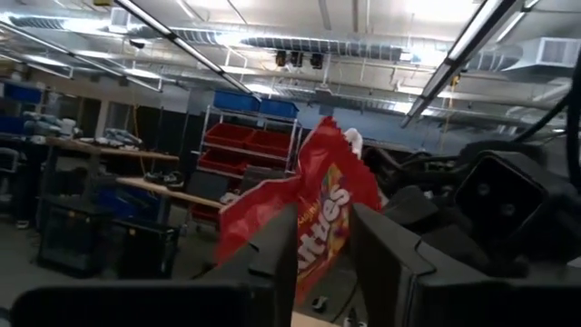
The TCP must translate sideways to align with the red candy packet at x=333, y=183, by 0.7 centimetres to the right.
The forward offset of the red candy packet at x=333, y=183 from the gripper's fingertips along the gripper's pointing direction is 1.9 centimetres.
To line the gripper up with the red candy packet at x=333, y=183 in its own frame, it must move 0.6 centimetres up.
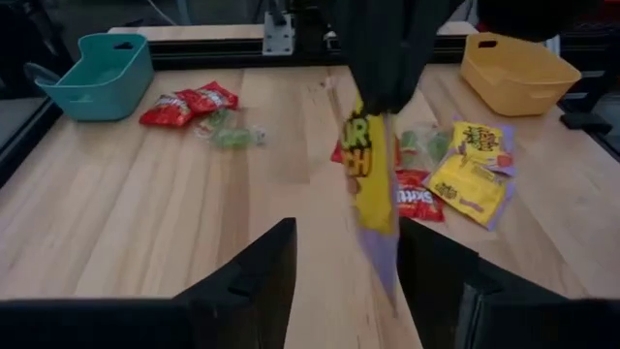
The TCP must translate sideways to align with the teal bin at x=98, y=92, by 28.0 centimetres to the left.
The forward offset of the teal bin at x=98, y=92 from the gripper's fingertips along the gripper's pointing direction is 30.6 centimetres.
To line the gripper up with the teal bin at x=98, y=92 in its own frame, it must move 2.2 centimetres up.
